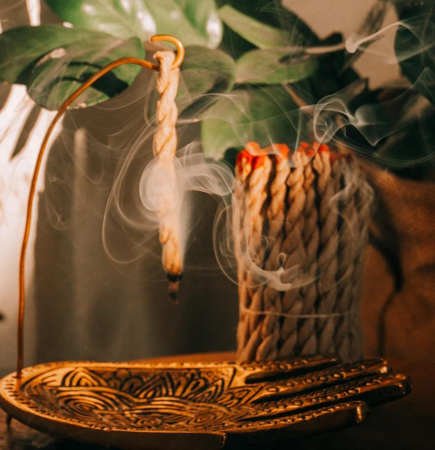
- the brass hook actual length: 4.9 inches
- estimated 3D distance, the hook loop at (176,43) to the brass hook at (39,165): 2.4 inches
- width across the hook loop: 0.5 inches
